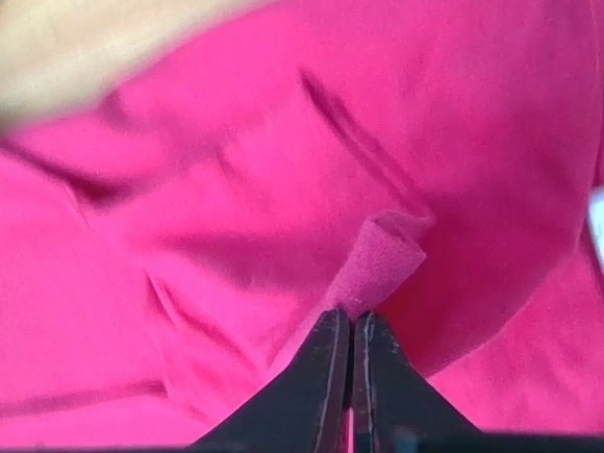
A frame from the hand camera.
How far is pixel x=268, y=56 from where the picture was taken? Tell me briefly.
Around 262 millimetres.

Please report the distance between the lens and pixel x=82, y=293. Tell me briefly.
Depth: 337 millimetres.

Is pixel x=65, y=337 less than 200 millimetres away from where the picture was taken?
no

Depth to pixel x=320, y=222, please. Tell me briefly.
That's 264 millimetres.

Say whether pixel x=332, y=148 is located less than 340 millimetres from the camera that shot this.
yes

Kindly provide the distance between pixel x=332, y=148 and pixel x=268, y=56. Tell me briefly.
I get 44 millimetres.

